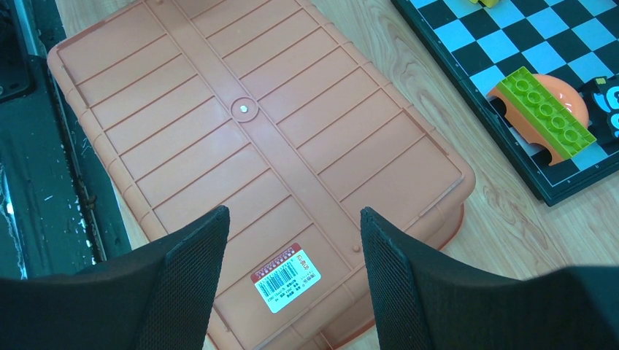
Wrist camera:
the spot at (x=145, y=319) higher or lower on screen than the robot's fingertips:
lower
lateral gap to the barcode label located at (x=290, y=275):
0.5 centimetres to the left
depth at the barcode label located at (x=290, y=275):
20.9 centimetres
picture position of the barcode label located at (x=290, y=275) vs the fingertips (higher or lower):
lower
